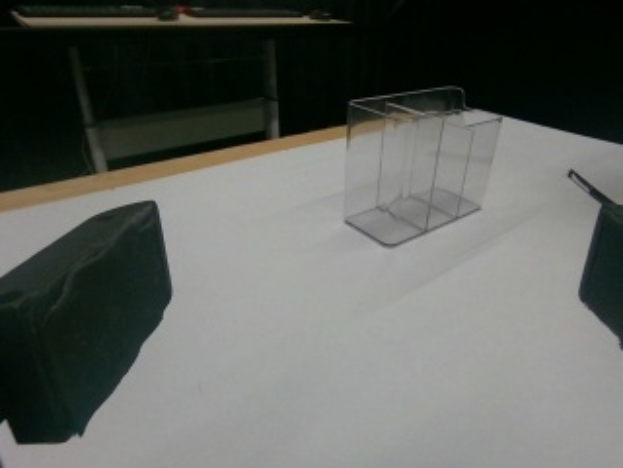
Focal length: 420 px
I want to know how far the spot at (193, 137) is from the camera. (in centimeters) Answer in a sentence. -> Relative to the camera, the spot at (193, 137) sits at a depth of 180 cm.
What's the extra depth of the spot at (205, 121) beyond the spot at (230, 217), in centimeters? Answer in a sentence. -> The depth offset of the spot at (205, 121) relative to the spot at (230, 217) is 142 cm.
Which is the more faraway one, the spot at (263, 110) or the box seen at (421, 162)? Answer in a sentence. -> Out of the spot at (263, 110) and the box seen at (421, 162), the one further from the camera is the spot at (263, 110).
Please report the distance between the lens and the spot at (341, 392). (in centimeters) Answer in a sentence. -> The distance from the camera to the spot at (341, 392) comes out to 21 cm.
